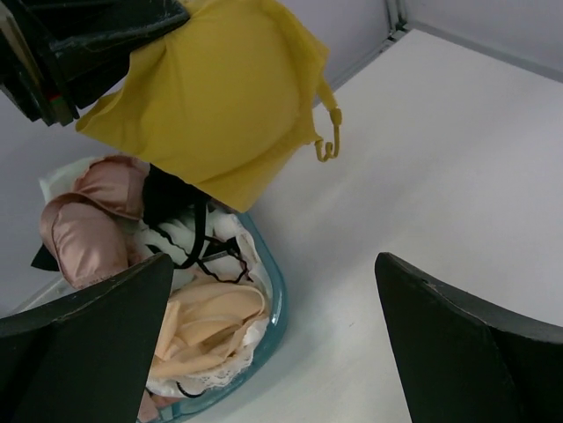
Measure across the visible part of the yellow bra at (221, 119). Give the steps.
Real size ≈ 13.4 cm
Edges: (178, 175), (298, 22)
Size in the image = √((298 − 178)² + (175 − 22)²) = 194 px
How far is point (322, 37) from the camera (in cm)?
64.4
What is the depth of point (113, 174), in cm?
50.3
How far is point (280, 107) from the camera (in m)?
0.246
